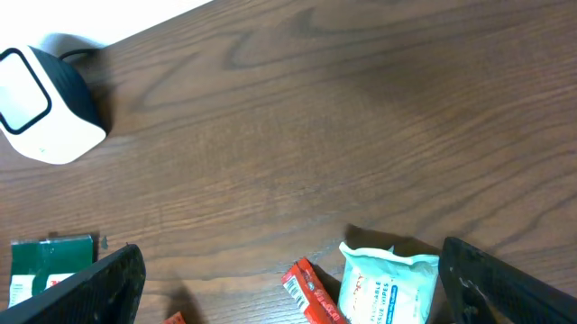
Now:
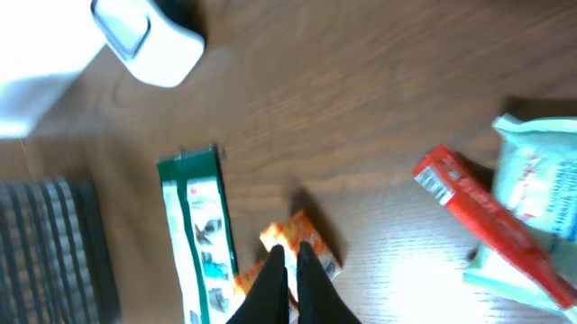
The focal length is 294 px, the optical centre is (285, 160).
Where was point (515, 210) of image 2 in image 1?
[350, 318]
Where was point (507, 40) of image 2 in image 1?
[349, 183]
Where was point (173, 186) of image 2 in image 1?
[29, 275]
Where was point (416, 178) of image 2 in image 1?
[284, 285]
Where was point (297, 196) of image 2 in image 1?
[176, 295]
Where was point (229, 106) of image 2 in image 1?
[121, 195]
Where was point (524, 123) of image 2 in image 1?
[356, 249]
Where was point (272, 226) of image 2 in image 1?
out of view
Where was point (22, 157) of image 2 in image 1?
out of view
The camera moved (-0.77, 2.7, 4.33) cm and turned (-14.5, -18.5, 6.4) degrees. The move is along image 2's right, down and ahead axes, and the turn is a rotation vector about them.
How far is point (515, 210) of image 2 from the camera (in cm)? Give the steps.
In image 1: (350, 318)
Lens distortion: small
With the camera's turn undone = (350, 318) rotated by (14.5, 18.5, -6.4) degrees = (464, 233)
Parallax in x = 464 - 515 = -51 px
Pixels from centre = 464 - 285 = 179 px
Depth = (focal length * move right - pixels from centre * move ahead) / parallax = (294 * (-0.77) - 179 * 4.33) / (-51) = (-226.38 - 775.07) / (-51) = -1001.45 / (-51) = 19.6 cm
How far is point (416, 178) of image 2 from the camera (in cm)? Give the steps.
In image 1: (284, 285)
Lens distortion: small
With the camera's turn undone = (284, 285) rotated by (14.5, 18.5, -6.4) degrees = (389, 202)
Parallax in x = 389 - 416 = -27 px
Pixels from centre = 389 - 285 = 104 px
Depth = (focal length * move right - pixels from centre * move ahead) / parallax = (294 * (-0.77) - 104 * 4.33) / (-27) = (-226.38 - 450.32) / (-27) = -676.7 / (-27) = 25.1 cm
